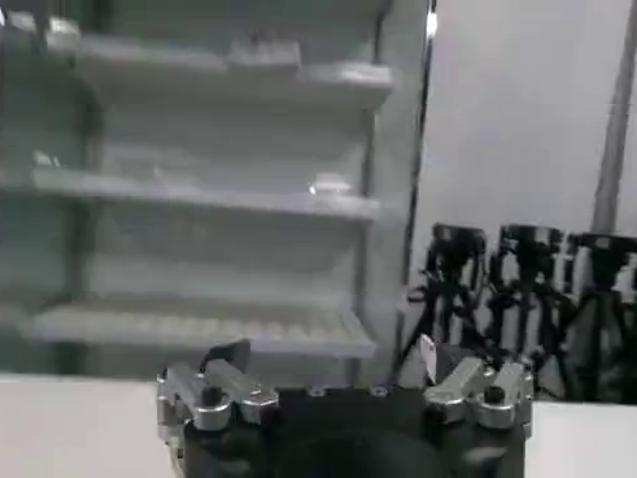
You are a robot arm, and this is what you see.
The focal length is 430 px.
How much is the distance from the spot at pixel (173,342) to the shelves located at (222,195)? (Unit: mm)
389 mm
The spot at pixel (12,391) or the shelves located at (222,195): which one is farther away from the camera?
The shelves located at (222,195)
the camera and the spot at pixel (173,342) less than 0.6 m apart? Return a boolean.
False
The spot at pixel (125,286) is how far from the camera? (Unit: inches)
55.7 in
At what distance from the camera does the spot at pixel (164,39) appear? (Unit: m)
1.429 m
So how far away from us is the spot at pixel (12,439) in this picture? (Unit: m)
0.462 m
